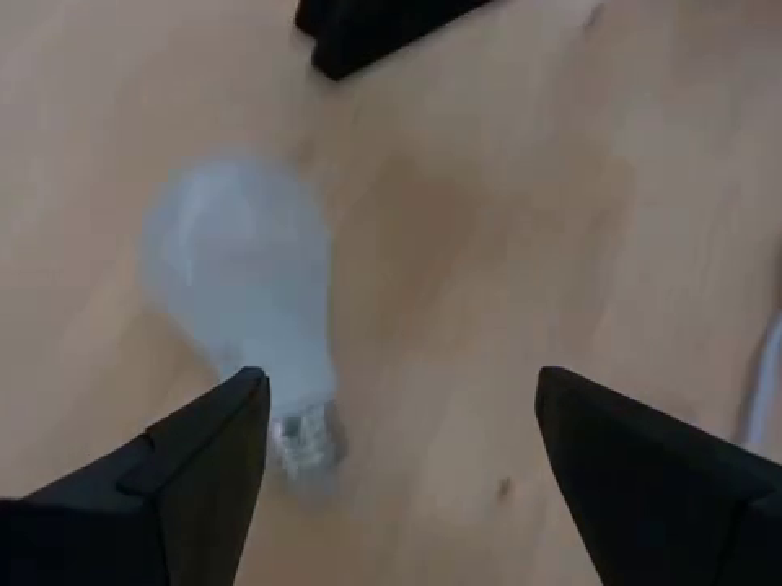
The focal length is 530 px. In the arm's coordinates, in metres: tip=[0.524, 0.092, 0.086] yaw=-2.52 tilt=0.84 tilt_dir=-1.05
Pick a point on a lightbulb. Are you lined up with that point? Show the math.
Lightbulb: pixel (237, 254)
Where the gripper would land if it went straight down: (360, 459)
Offset right in the picture ≈ -0.043 m
Offset up in the picture ≈ 0.058 m
Picture right, in the arm's axes = (cos(yaw), sin(yaw)) = (cos(-2.52), sin(-2.52)) = (-0.813, -0.582)
Picture up, in the arm's axes = (-sin(yaw), cos(yaw)) = (0.582, -0.813)
Move = offset right × picture right + offset up × picture up = -0.043 × (-0.813, -0.582) + 0.058 × (0.582, -0.813) = (0.069, -0.022) m
Goal = tip + move = (0.524, 0.092) + (0.069, -0.022) = (0.593, 0.070) m
Distance to move = √(0.069² + (-0.022)²) = 0.072 m
Lined up (within 0.02 m)? 0.072 ≥ 0.02, so no
